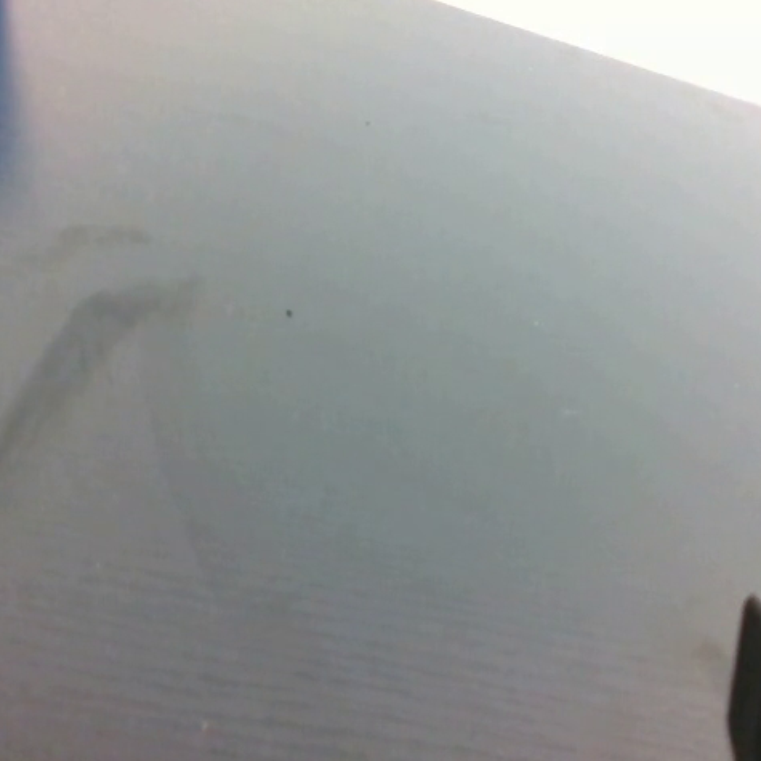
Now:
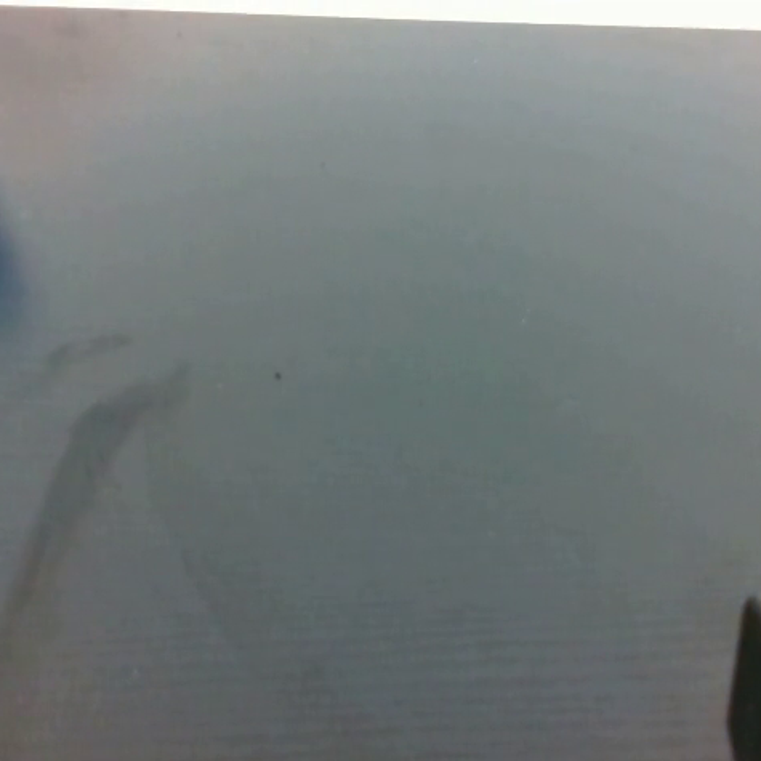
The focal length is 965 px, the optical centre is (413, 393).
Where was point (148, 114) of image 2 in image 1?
[200, 25]
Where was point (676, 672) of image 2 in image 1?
[632, 690]
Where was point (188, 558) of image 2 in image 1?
[170, 466]
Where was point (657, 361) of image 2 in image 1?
[658, 392]
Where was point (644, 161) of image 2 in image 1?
[674, 202]
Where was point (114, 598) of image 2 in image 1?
[88, 488]
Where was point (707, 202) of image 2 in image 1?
[727, 256]
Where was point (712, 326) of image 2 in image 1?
[714, 372]
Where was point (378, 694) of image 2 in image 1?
[339, 645]
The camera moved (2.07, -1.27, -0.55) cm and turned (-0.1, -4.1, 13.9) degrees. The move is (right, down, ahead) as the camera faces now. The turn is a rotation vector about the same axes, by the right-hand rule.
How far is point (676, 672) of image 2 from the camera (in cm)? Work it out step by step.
Match in image 1: (632, 690)
Lens distortion: small
Corrected for the turn = (632, 690) rotated by (0.1, 4.1, -13.9) degrees = (772, 624)
Parallax in x = 772 - 676 = 96 px
Pixels from centre = 772 - 413 = 359 px
Depth = (focal length * move right - pixels from centre * move ahead) / parallax = (965 * 2.07 - 359 * (-0.55)) / 96 = (1997.55 - (-197.45)) / 96 = 2195 / 96 = 22.9 cm
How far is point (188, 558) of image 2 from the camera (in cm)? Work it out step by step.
Match in image 1: (170, 466)
Lens distortion: small
Corrected for the turn = (170, 466) rotated by (0.1, 4.1, -13.9) degrees = (266, 510)
Parallax in x = 266 - 188 = 78 px
Pixels from centre = 266 - 413 = -147 px
Depth = (focal length * move right - pixels from centre * move ahead) / parallax = (965 * 2.07 - (-147) * (-0.55)) / 78 = (1997.55 - 80.85) / 78 = 1916.7 / 78 = 24.6 cm
